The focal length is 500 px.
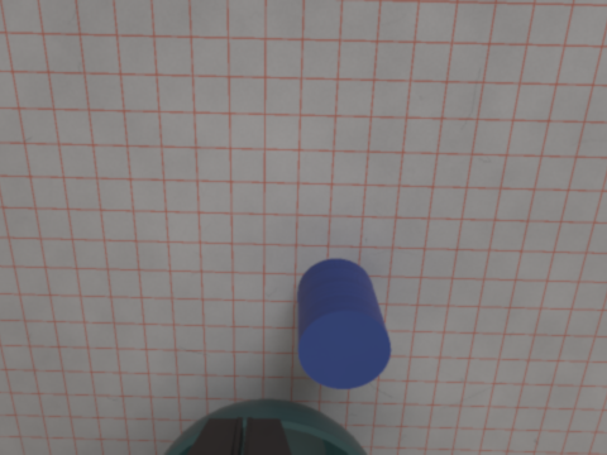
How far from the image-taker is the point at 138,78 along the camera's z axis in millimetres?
168

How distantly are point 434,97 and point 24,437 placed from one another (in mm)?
229

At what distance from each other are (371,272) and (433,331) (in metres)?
0.038

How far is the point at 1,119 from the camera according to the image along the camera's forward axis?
0.172 meters

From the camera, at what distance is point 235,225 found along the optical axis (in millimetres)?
188

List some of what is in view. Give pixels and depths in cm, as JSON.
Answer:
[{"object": "cylinder", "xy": [340, 325], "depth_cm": 15.8}]

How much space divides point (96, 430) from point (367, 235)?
15.2cm

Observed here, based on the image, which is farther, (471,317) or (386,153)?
(471,317)

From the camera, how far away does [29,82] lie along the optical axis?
0.168 metres

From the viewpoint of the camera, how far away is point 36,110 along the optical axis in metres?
0.171

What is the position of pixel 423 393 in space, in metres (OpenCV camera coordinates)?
(0.052, 0.072, 0.217)

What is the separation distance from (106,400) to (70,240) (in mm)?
76

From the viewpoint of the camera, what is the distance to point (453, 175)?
7.18 inches

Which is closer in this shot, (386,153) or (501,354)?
(386,153)

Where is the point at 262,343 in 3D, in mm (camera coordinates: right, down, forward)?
(-17, 48, 207)

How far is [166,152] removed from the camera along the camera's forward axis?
6.98 inches

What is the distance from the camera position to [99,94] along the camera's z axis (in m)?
0.170
